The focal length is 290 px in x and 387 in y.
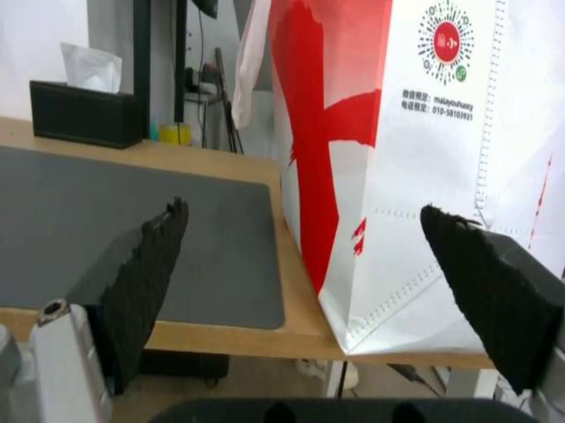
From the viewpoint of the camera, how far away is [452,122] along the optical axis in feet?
0.690

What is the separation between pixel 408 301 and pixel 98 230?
0.355m

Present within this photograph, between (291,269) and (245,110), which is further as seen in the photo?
(291,269)

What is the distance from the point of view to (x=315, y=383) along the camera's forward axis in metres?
1.369

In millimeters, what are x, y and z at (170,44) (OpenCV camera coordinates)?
(-524, -594, 1339)

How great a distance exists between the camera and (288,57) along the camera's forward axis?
0.894 feet

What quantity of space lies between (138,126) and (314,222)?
678mm

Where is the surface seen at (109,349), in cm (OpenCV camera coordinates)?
(-4.5, 2.7, 7.4)

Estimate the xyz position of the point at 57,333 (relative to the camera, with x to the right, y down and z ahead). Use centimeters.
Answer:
(-5.0, 2.1, 6.4)

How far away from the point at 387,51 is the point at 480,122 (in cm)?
8.4

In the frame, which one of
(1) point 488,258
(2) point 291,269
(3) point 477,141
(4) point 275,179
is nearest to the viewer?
(1) point 488,258

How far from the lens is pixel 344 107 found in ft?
0.721

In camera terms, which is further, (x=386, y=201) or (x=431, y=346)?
(x=431, y=346)

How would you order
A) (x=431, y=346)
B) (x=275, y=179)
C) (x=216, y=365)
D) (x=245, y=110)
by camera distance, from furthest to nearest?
1. (x=216, y=365)
2. (x=275, y=179)
3. (x=245, y=110)
4. (x=431, y=346)

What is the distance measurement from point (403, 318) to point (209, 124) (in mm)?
2194

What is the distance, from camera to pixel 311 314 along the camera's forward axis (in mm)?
285

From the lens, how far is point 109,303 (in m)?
0.073

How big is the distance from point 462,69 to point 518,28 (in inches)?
1.97

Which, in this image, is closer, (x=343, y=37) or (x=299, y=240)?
(x=343, y=37)

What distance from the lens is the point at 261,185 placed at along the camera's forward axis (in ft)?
2.014

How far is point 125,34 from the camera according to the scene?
3.086 ft

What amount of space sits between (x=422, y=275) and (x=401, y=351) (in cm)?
5.5

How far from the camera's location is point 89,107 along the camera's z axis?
0.656m
